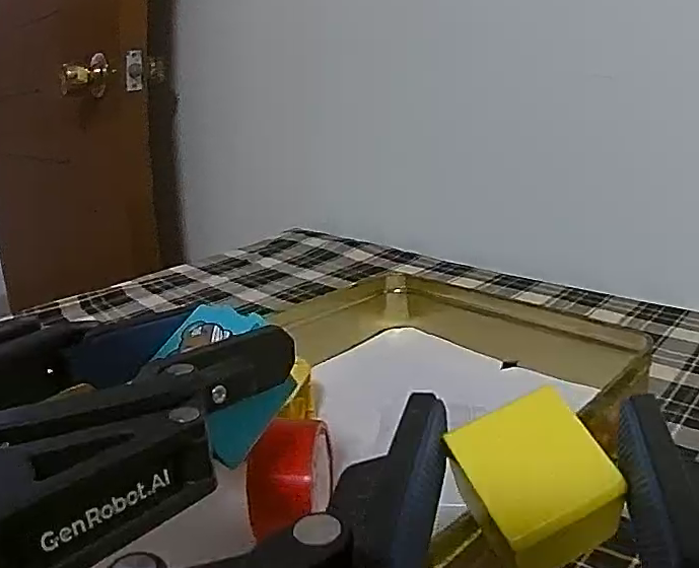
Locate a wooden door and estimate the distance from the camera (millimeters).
x=85, y=40, 809 mm
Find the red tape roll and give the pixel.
x=288, y=471
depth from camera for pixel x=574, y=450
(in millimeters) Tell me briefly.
Somewhere near 99 mm.
